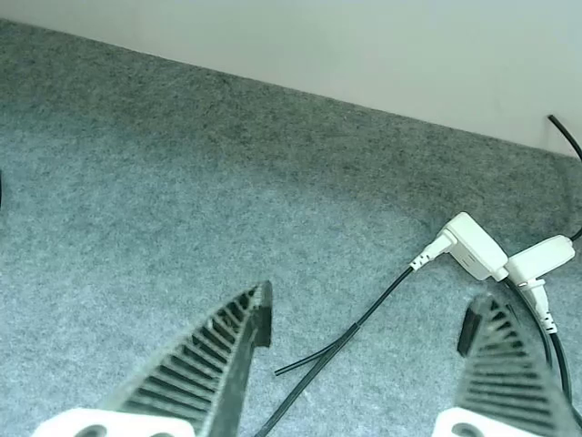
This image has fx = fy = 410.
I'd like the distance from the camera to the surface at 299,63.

36.9cm

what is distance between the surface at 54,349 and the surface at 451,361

29.1cm

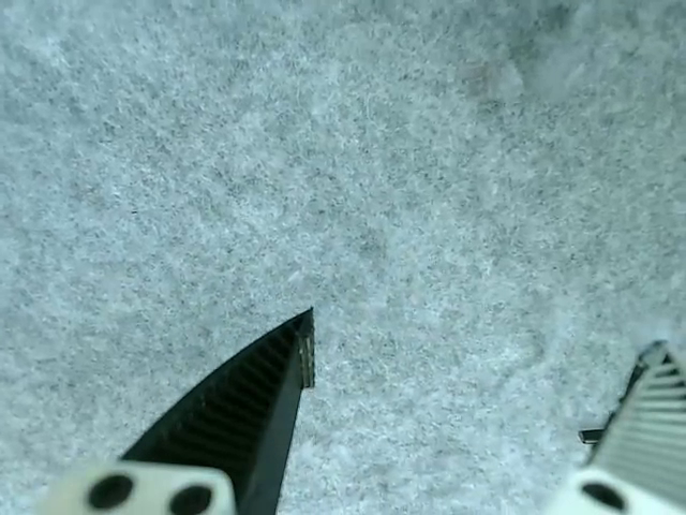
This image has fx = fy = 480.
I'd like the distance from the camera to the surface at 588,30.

13.9cm

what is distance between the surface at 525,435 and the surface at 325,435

8.4cm

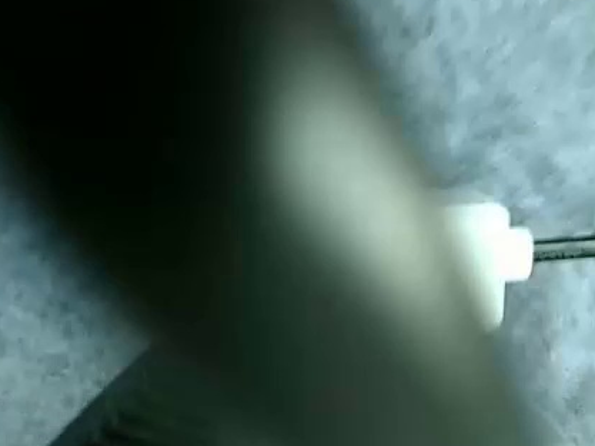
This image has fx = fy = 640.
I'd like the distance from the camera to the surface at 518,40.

13.1cm

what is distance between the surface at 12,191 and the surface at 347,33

7.3cm

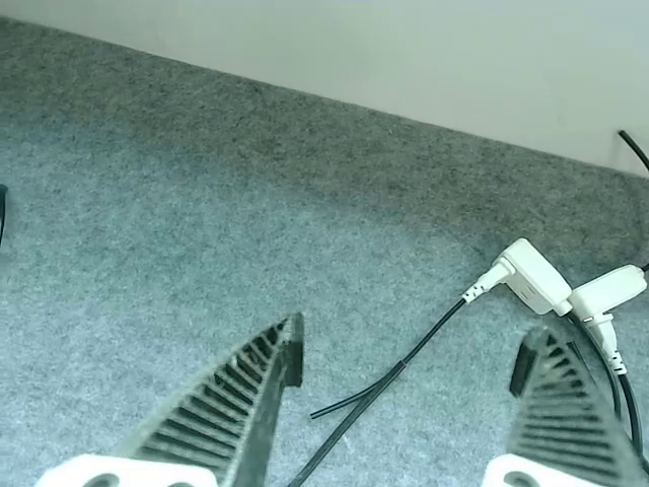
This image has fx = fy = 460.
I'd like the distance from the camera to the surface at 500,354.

31.4cm

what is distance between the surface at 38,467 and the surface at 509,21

40.8cm

